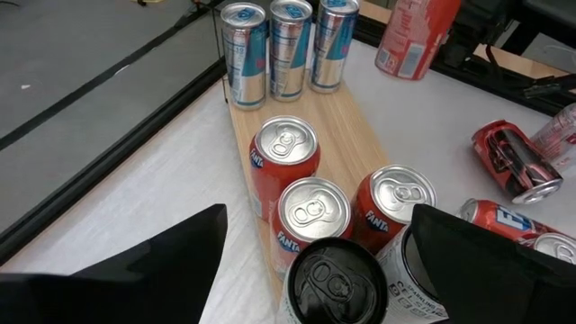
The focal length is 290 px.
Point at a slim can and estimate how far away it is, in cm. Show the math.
Position in the image: (290, 47)
Opposite edges: (270, 50), (307, 51)
Span in the image = sqrt((307 - 270)^2 + (51 - 50)^2) = 37 px
True span: about 4.8 cm
Depth = focal length * true span / span in the image = 290 * 4.8 / 37 = 37.6 cm
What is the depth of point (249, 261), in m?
0.352
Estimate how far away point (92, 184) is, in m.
0.386
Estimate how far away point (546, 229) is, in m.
0.333
